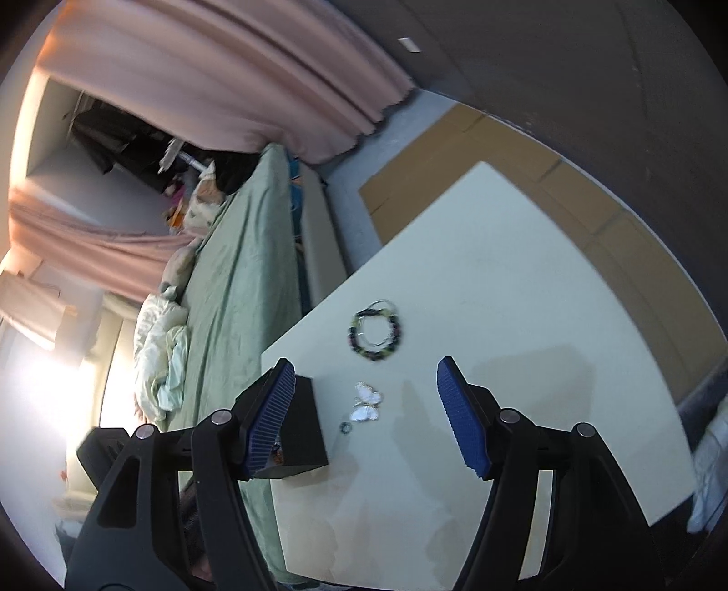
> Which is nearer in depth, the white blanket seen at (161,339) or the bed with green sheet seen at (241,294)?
the bed with green sheet
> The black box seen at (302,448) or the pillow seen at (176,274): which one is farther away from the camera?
the pillow
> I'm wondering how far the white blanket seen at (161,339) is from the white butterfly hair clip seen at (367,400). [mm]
about 1166 mm
